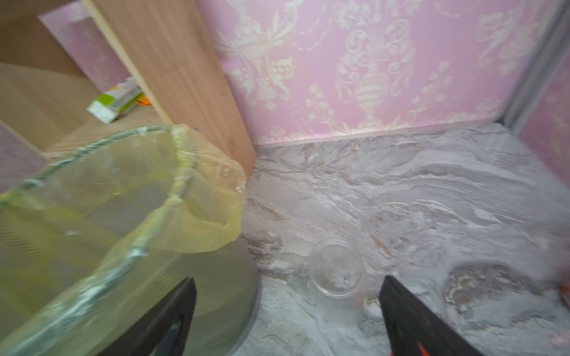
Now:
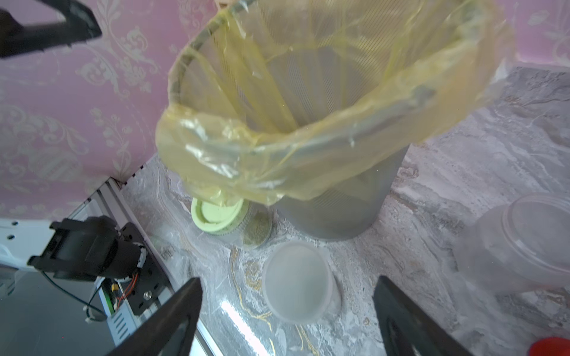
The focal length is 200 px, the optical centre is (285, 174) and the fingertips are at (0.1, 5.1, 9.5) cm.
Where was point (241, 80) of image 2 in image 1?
[47, 246]
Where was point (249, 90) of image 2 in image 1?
[66, 251]
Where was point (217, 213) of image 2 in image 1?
out of view
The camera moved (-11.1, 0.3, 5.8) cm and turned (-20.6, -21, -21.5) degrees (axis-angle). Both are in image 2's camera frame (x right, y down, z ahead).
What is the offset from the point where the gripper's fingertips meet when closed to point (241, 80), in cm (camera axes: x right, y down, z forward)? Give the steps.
Match in image 1: (47, 246)
Lens distortion: small
With the camera's turn undone = (47, 246) rotated by (20.6, 21, 21.5) degrees = (177, 107)
Disparity in x = 177 - 241 = -64 px
Pixels from centre = 177 - 285 = -108 px
Depth = (focal length · move right - pixels from centre · move ahead) / disparity = (200 · (-11.1) - (-108) · 5.8) / (-64) = (-2220 - (-626.4)) / (-64) = -1593.6 / (-64) = 24.9 cm
Right of the camera ≈ -5.4 cm
Down from the camera ≈ -10.9 cm
From the fingertips = (right, down, depth) - fingertips = (-5.4, -10.9, 24.9) - (0.1, 5.1, 9.5) = (-5.5, -16.0, 15.4) cm
Between the fingers? no
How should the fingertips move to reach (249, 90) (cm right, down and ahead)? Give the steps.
Match in image 1: (66, 251)
Lens distortion: small
With the camera's turn undone = (66, 251) rotated by (20.6, 21, 21.5) degrees = (187, 116)
Disparity in x = 187 - 249 = -62 px
Pixels from centre = 187 - 285 = -98 px
Depth = (focal length · move right - pixels from centre · move ahead) / disparity = (200 · (-11.1) - (-98) · 5.8) / (-62) = (-2220 - (-568.4)) / (-62) = -1651.6 / (-62) = 26.6 cm
Right of the camera ≈ -4.7 cm
Down from the camera ≈ -10.5 cm
From the fingertips = (right, down, depth) - fingertips = (-4.7, -10.5, 26.6) - (0.1, 5.1, 9.5) = (-4.8, -15.6, 17.1) cm
Between the fingers? no
